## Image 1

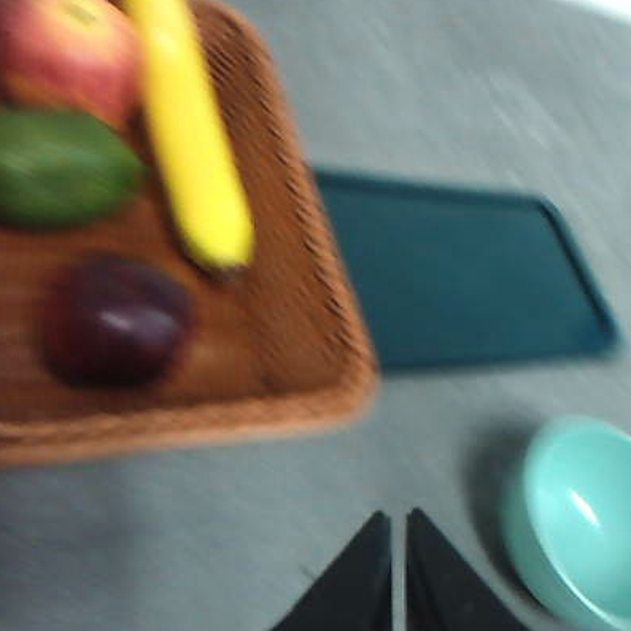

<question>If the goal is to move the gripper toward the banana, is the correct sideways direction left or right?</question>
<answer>Left</answer>
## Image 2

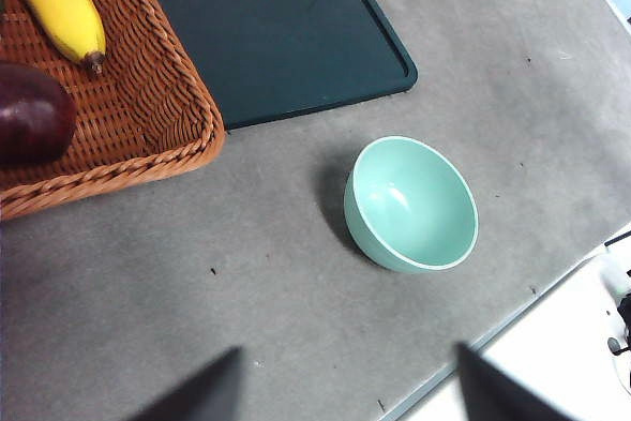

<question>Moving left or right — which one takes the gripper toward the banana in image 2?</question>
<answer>Left</answer>
